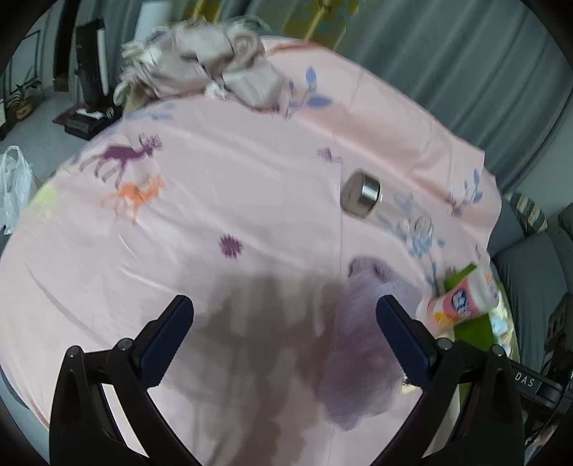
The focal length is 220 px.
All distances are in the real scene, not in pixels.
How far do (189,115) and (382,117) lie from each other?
447 mm

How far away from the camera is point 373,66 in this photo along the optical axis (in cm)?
68.3

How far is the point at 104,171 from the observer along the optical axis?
0.621 feet

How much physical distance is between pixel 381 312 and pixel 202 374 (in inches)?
5.30

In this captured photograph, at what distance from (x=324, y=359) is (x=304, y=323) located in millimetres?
40

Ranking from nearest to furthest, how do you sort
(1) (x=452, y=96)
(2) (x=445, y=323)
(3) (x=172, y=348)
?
1. (3) (x=172, y=348)
2. (2) (x=445, y=323)
3. (1) (x=452, y=96)

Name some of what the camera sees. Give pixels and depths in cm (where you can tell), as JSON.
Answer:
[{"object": "worktop", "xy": [251, 201], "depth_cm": 25.7}, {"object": "metal cap", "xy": [362, 195], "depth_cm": 28.3}, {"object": "mauve knitted cloth", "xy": [362, 344]}, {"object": "crumpled beige garment", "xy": [201, 68], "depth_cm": 32.4}]

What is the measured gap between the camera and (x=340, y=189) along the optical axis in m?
0.348

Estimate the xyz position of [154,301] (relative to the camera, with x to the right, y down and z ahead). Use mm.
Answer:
(-109, 55, 150)

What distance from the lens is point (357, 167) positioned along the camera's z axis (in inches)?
17.11

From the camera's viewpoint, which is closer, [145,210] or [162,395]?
[162,395]

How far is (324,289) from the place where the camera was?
0.738 ft

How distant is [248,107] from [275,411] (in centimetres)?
49.5

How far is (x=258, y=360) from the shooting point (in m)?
0.157

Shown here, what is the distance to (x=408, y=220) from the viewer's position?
15.27 inches

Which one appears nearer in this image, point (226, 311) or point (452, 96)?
point (226, 311)

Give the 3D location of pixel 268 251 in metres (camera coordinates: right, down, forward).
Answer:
(-0.019, 0.017, 0.227)

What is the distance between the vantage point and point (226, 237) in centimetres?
21.6
